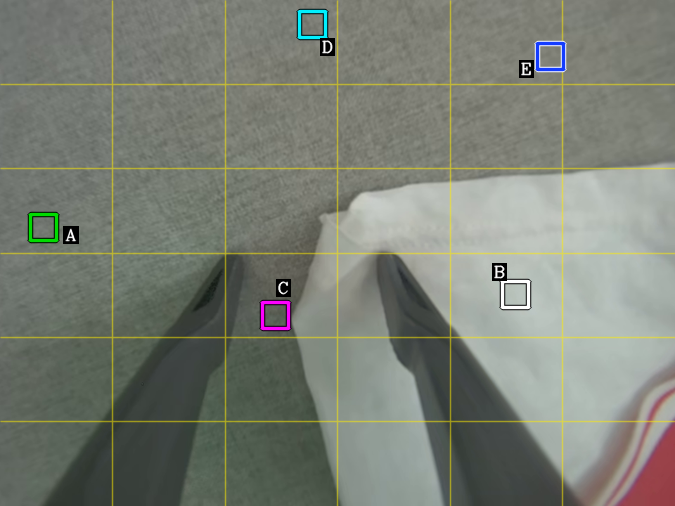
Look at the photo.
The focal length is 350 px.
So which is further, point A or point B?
point B
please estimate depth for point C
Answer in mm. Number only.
92
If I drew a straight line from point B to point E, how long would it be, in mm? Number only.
67
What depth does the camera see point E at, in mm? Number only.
97
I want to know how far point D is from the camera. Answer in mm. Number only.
87
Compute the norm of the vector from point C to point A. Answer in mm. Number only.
66
